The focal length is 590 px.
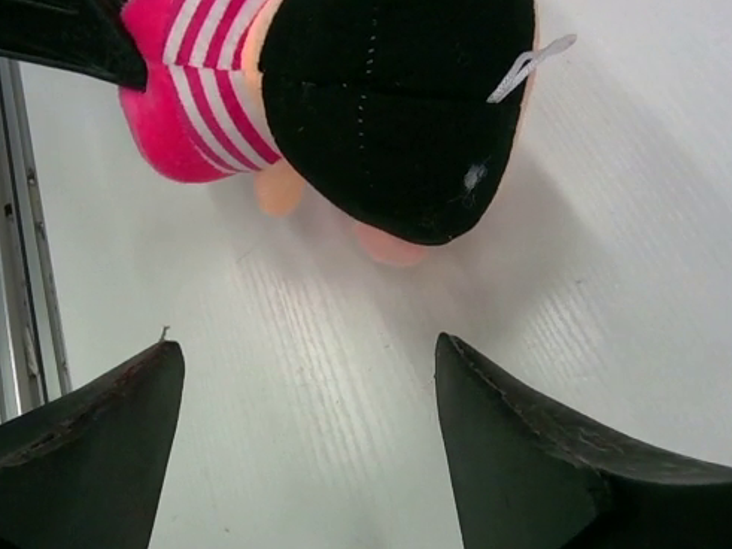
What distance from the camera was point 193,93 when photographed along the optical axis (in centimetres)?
22.0

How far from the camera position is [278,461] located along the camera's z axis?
0.293 metres

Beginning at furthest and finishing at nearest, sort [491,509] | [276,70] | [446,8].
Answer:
[276,70] → [446,8] → [491,509]

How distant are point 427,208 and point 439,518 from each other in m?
0.149

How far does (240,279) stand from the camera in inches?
13.13

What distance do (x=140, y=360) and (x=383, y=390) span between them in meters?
0.178

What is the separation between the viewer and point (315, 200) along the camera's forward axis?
0.334 m

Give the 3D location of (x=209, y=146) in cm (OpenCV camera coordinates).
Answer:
(-6.3, -5.1, 23.3)

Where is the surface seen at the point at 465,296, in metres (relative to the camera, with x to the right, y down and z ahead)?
(0.048, 0.010, 0.288)

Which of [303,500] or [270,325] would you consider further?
[270,325]

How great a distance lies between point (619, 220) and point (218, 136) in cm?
18.3

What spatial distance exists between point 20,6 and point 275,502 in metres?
0.245

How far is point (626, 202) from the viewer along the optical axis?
10.94 inches

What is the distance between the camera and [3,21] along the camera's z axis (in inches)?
8.86

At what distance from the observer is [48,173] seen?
0.417 meters

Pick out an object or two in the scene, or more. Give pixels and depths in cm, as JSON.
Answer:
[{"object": "doll", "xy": [340, 79], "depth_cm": 17.9}]

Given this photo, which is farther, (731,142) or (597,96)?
(597,96)

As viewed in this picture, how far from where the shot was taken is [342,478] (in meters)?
0.280
